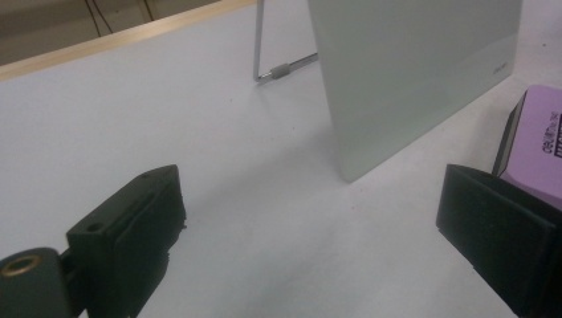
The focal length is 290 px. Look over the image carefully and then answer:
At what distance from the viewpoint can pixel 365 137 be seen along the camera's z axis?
0.624 ft

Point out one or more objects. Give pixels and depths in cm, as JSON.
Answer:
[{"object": "board", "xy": [412, 68], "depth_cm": 19.3}, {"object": "eraser", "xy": [540, 147], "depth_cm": 17.5}]

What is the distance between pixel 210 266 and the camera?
164 mm

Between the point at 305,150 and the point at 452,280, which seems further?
the point at 305,150

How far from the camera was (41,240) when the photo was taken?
0.180 meters

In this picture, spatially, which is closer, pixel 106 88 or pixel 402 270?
pixel 402 270

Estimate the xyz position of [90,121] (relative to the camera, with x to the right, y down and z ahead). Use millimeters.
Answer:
(-169, -34, 254)

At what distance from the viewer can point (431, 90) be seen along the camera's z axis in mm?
211

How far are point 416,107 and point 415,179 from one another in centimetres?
5.3

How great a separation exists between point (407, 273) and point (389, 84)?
115mm

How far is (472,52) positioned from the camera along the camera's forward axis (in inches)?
8.83

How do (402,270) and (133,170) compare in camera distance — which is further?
(133,170)

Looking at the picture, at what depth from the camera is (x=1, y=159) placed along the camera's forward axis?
0.747ft

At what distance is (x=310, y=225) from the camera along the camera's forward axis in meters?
0.178

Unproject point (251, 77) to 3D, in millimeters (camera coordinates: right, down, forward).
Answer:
(-30, -81, 286)

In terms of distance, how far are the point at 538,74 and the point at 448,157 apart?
15.5 cm

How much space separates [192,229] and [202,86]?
0.154 meters

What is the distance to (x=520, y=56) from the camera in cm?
29.2
